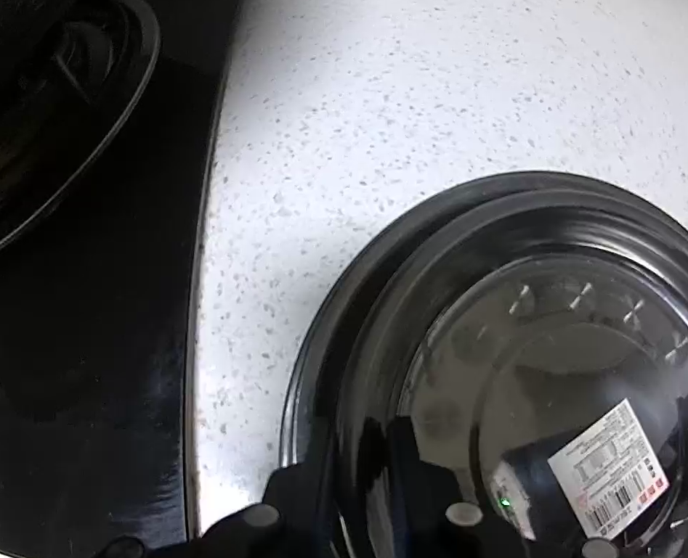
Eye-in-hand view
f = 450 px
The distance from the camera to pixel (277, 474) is 0.089 m.
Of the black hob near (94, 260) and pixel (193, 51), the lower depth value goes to the black hob near (94, 260).
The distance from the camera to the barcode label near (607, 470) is 0.115 m.
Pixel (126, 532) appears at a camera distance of 0.123 m.
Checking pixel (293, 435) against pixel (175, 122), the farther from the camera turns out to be pixel (175, 122).
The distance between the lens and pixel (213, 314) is 0.154 m.
